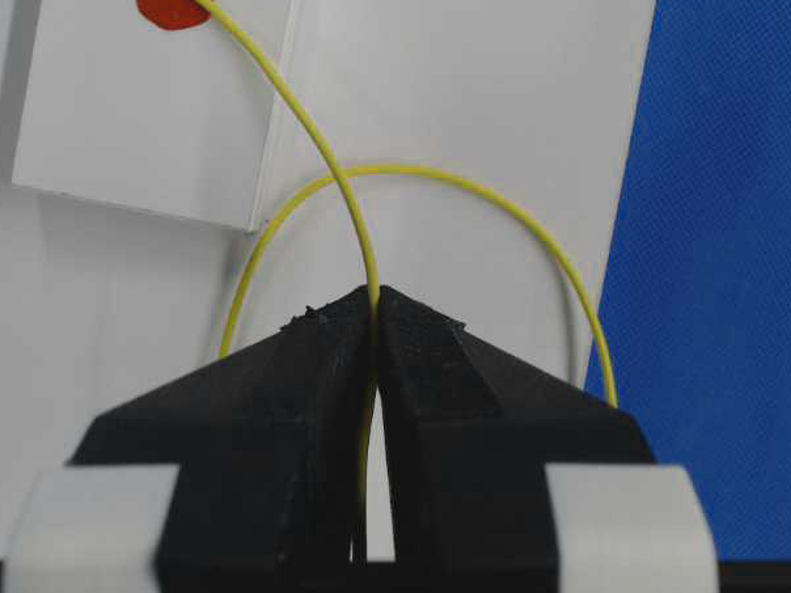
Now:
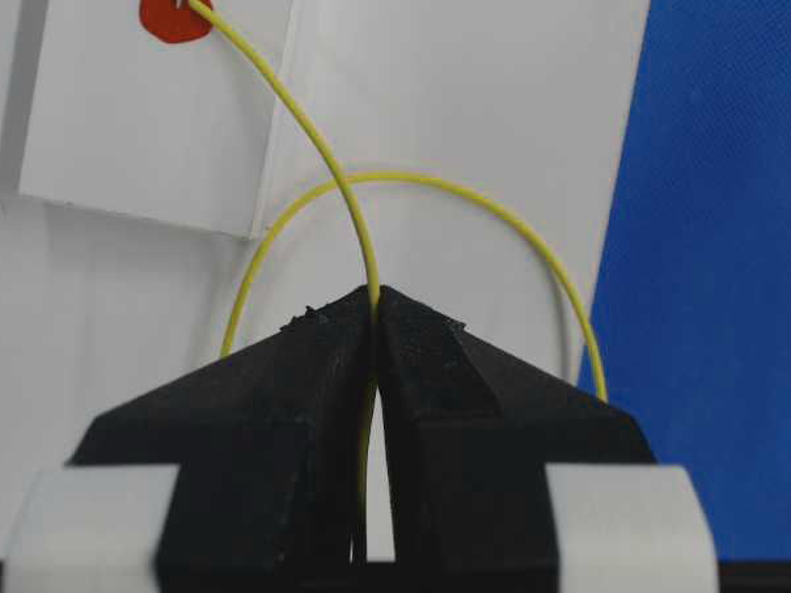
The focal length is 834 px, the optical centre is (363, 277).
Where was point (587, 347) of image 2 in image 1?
[595, 346]
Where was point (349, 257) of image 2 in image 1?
[349, 255]
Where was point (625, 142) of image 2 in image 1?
[633, 134]
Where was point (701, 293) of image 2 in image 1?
[711, 290]
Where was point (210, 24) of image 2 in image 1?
[208, 12]
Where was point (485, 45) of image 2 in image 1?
[490, 35]
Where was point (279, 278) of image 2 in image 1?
[279, 273]
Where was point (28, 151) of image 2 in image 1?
[21, 141]
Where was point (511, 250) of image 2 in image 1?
[517, 245]
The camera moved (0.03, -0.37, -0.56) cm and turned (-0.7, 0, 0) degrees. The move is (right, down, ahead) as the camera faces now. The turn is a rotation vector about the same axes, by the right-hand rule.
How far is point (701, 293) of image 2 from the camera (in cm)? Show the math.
In image 1: (711, 290)
Lens distortion: small
With the camera's turn undone = (711, 290) rotated by (0.7, 0, 0) degrees = (711, 280)
Shift in y = 280 − 293 = -13 px
Pixels from centre = 280 − 277 = 3 px
Depth = (focal length × move down − pixels from centre × move ahead) ÷ shift = (834 × (-0.37) − 3 × (-0.56)) ÷ (-13) = (-308.58 − (-1.68)) ÷ (-13) = -306.9 ÷ (-13) = 23.6 cm
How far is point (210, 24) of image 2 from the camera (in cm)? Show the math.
In image 1: (208, 12)
Lens distortion: small
With the camera's turn undone = (208, 12) rotated by (0.7, 0, 0) degrees = (207, 1)
Shift in y = 1 − 24 = -23 px
Pixels from centre = 1 − 277 = -276 px
Depth = (focal length × move down − pixels from centre × move ahead) ÷ shift = (834 × (-0.37) − (-276) × (-0.56)) ÷ (-23) = (-308.58 − 154.56) ÷ (-23) = -463.14 ÷ (-23) = 20.1 cm
